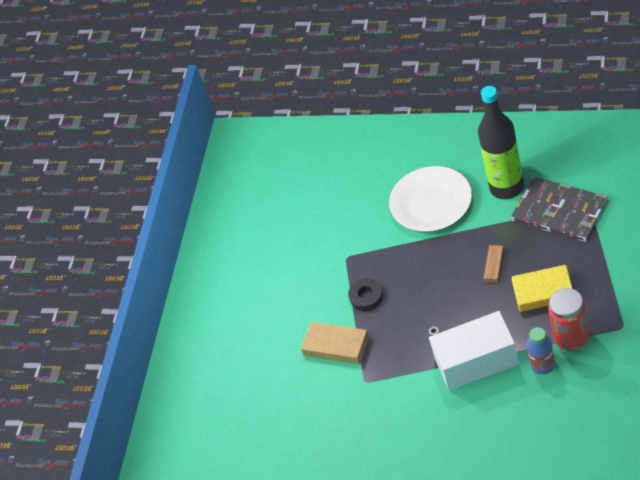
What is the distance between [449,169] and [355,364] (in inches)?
20.26

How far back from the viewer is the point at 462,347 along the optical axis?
3145 millimetres

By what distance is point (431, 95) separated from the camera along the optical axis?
4.602 m

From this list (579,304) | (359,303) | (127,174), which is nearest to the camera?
(579,304)

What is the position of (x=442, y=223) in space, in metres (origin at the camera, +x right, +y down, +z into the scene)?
(0.261, -0.035, 3.427)

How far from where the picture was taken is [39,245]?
14.984 feet

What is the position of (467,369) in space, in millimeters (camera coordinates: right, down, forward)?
(289, 254, 3145)

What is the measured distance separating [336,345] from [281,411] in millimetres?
175

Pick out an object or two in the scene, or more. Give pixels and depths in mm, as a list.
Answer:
- box [335,343]: 3277 mm

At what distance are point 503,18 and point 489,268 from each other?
5.202 feet

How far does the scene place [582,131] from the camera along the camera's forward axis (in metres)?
3.519

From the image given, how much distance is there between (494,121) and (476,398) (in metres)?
0.569

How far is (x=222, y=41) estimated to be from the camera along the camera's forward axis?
4.924 meters

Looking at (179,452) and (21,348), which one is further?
(21,348)

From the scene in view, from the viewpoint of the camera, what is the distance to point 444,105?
4.567 metres

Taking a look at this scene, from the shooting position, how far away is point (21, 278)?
450.5cm

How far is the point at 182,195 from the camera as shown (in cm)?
357.4

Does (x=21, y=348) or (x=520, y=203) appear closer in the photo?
(x=520, y=203)
